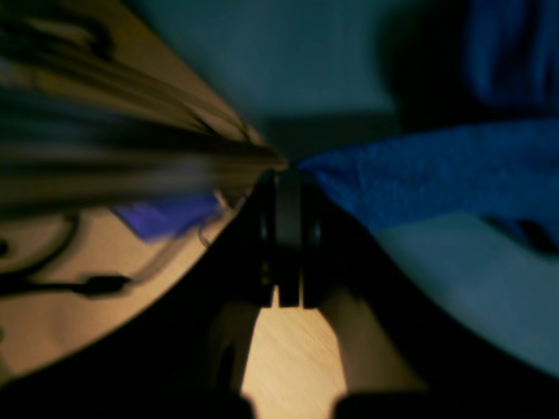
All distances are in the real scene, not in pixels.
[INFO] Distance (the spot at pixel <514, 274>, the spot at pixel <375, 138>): 0.11 m.
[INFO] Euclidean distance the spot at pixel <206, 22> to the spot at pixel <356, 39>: 0.09 m.
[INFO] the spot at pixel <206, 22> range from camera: 0.20 m.
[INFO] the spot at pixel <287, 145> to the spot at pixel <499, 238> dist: 0.13 m.
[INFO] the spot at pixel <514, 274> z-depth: 0.17 m.
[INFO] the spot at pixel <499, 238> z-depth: 0.17 m.
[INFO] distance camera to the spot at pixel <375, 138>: 0.18 m.
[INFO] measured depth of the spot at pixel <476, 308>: 0.17 m.
